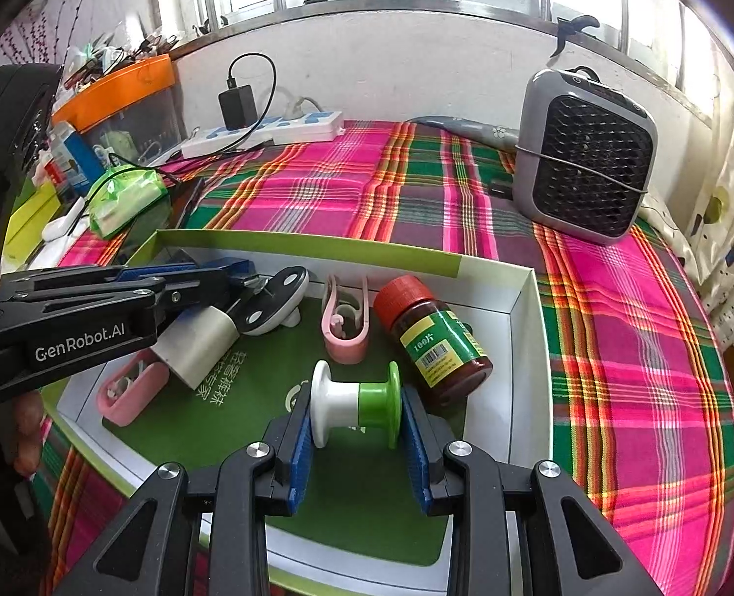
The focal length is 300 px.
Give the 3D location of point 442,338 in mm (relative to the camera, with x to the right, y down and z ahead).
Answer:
(28, 15, 109)

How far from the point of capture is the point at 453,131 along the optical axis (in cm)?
35.8

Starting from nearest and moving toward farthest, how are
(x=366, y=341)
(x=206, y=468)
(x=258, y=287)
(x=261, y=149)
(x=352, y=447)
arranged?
(x=206, y=468) < (x=352, y=447) < (x=366, y=341) < (x=258, y=287) < (x=261, y=149)

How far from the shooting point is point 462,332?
0.368 ft

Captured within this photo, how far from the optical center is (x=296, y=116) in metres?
0.360

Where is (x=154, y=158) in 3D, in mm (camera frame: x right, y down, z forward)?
(-407, -280, 431)

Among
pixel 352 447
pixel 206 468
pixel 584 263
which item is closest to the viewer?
pixel 206 468

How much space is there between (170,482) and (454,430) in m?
0.106

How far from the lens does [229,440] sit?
112mm

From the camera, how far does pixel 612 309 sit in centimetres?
15.5

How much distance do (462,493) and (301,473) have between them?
45mm

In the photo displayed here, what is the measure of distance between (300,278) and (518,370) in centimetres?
11.1

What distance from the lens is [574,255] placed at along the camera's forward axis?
189 millimetres

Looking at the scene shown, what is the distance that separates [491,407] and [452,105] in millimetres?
432

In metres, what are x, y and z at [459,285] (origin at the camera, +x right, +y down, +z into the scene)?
(0.047, -0.006, 0.147)

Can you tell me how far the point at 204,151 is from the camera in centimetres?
36.4

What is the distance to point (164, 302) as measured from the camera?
106 mm

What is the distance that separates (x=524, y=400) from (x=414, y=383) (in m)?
0.049

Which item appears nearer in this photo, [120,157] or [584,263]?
[584,263]

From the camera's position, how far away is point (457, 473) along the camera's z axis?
6.9 cm

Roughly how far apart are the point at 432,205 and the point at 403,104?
0.284 meters

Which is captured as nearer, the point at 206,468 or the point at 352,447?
the point at 206,468

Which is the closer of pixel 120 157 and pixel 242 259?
pixel 242 259
